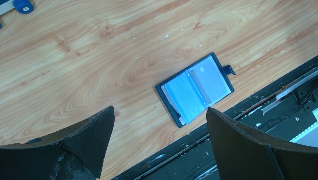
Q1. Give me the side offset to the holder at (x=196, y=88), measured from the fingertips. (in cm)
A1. 7.5 centimeters to the right, roughly.

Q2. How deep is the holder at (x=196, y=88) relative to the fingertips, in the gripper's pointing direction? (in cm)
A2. About 14.4 centimeters along the axis.

